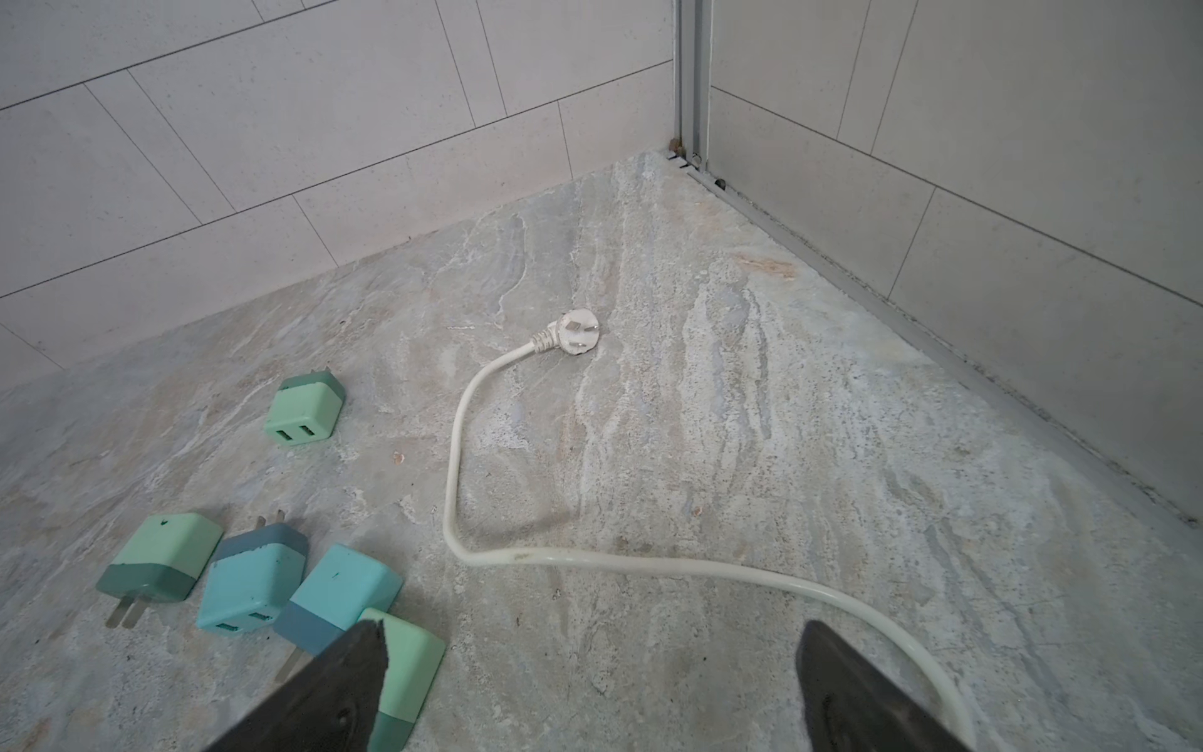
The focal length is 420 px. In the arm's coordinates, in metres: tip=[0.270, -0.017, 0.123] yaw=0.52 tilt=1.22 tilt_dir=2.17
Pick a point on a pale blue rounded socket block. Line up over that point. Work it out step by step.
Pale blue rounded socket block: at (252, 583)
Spot straight below the gripper: (633, 727)
Error right in the picture ≈ -0.193 m
Error up in the picture ≈ 0.063 m
Picture right, in the arm's axes = (cos(yaw), sin(yaw)) = (cos(0.52), sin(0.52)) = (0.868, 0.497)
Picture up, in the arm's axes = (-sin(yaw), cos(yaw)) = (-0.497, 0.868)
Move = error right * picture right + error up * picture up = -0.193 * (0.868, 0.497) + 0.063 * (-0.497, 0.868) = (-0.199, -0.041) m
New position = tip + move = (0.270, -0.017) + (-0.199, -0.041) = (0.071, -0.058) m
Length of the move = sqrt((-0.199)^2 + (-0.041)^2) = 0.203 m
Lined up before moving (within 0.02 m)? 0.203 >= 0.02, so no
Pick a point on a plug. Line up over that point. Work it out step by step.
Plug: at (156, 568)
Spot straight below the gripper: (633, 727)
Error right in the picture ≈ -0.265 m
Error up in the picture ≈ 0.078 m
Picture right, in the arm's axes = (cos(yaw), sin(yaw)) = (cos(0.52), sin(0.52)) = (0.868, 0.497)
Picture up, in the arm's axes = (-sin(yaw), cos(yaw)) = (-0.497, 0.868)
Move = error right * picture right + error up * picture up = -0.265 * (0.868, 0.497) + 0.078 * (-0.497, 0.868) = (-0.269, -0.064) m
New position = tip + move = (0.270, -0.017) + (-0.269, -0.064) = (0.001, -0.081) m
Length of the move = sqrt((-0.269)^2 + (-0.064)^2) = 0.277 m
Lined up before moving (within 0.02 m)? 0.277 >= 0.02, so no
